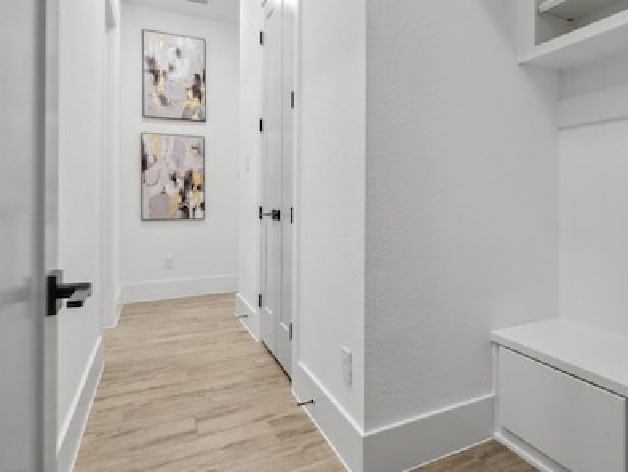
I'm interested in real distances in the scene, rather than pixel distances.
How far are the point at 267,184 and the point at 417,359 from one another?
1.73m

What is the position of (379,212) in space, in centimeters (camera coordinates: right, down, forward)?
(25, -9, 156)

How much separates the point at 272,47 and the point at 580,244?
2219 millimetres

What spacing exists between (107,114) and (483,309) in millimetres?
2841

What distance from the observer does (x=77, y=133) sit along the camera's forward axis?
77.6 inches

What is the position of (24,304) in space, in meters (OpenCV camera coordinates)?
(-0.43, 0.10, 0.73)

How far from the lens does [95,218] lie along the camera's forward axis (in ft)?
8.24

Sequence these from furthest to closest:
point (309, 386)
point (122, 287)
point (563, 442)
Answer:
point (122, 287) > point (309, 386) > point (563, 442)

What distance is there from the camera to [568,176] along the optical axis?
191cm

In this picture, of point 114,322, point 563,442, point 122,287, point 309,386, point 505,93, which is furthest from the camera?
point 122,287

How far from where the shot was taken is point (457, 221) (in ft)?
5.60

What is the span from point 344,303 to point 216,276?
132 inches

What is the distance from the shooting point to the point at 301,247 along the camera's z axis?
2188mm

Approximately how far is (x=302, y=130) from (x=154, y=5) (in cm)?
330

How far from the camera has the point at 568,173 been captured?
6.27ft

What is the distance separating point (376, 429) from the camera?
161 cm

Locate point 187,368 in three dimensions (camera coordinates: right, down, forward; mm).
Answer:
(-731, 787, 2807)

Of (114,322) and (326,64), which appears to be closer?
(326,64)

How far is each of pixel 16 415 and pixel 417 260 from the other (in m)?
1.26

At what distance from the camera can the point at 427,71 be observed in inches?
63.0

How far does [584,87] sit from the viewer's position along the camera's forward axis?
5.89ft

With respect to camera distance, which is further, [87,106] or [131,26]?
[131,26]

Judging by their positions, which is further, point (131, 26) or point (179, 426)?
point (131, 26)
